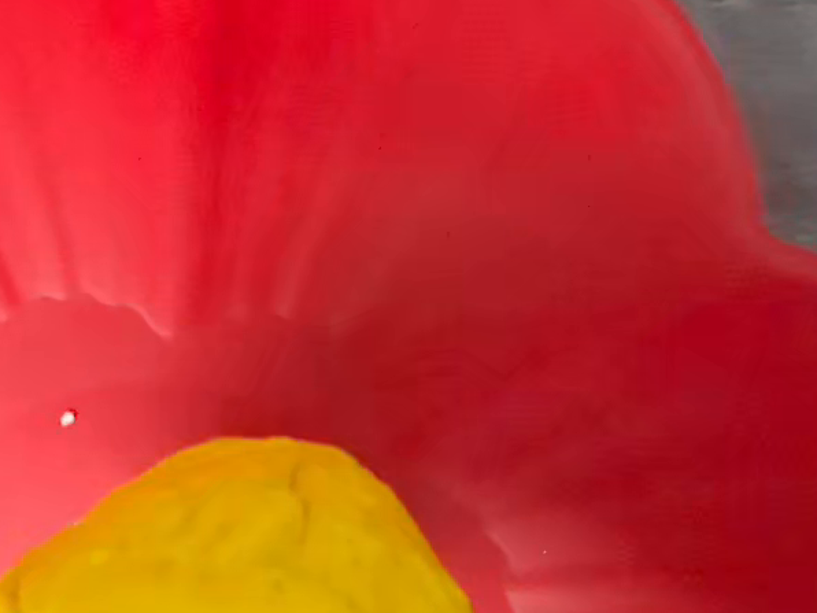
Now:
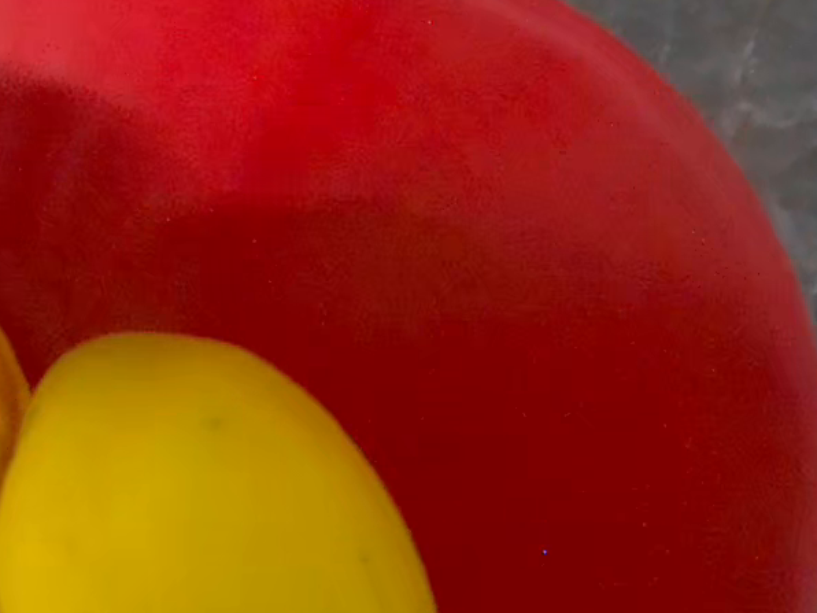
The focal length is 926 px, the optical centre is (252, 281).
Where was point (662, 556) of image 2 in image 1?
out of view
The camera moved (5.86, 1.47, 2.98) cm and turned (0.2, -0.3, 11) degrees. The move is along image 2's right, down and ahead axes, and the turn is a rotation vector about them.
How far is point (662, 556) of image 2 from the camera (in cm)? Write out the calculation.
In image 1: out of view, so can't triangulate
Depth: about 10.0 cm
